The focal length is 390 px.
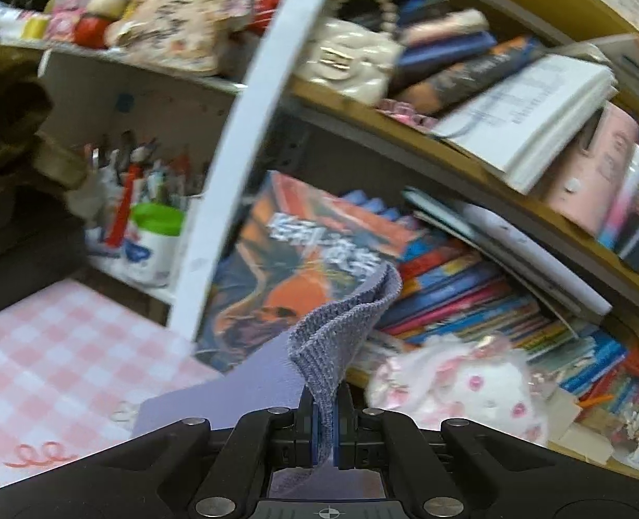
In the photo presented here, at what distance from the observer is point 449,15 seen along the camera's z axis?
0.386 m

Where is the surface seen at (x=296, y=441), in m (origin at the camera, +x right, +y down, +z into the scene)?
(-0.006, 0.045, 0.090)

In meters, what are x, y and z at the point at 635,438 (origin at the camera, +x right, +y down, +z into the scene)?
(0.585, 0.313, 0.484)

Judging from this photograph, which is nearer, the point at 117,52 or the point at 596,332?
the point at 117,52

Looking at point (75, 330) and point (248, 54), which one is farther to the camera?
point (248, 54)

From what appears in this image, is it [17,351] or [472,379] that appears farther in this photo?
[472,379]

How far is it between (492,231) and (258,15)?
0.399 m

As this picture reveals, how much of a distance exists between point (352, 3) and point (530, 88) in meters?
0.227

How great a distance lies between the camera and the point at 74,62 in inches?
20.11

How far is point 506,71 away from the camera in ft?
1.348

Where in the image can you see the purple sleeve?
(335, 335)

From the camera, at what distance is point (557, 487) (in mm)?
54

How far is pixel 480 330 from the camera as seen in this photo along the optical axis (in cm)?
49.4

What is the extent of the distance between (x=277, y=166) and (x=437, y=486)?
0.643 metres

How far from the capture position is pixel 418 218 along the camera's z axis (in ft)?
1.473

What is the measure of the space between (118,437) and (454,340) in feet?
1.313

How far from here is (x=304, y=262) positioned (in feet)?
1.329

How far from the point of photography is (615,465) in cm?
46.9
